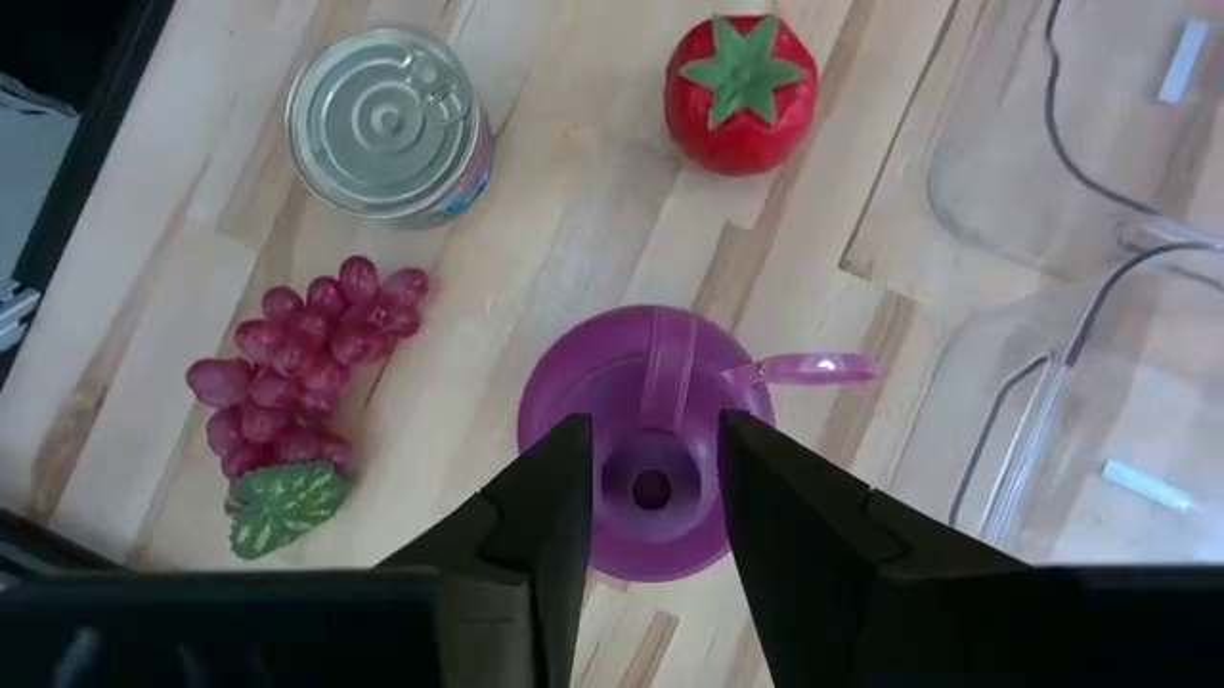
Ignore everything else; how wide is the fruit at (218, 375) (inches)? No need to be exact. 1 in
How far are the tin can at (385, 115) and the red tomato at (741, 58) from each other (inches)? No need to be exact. 6 in
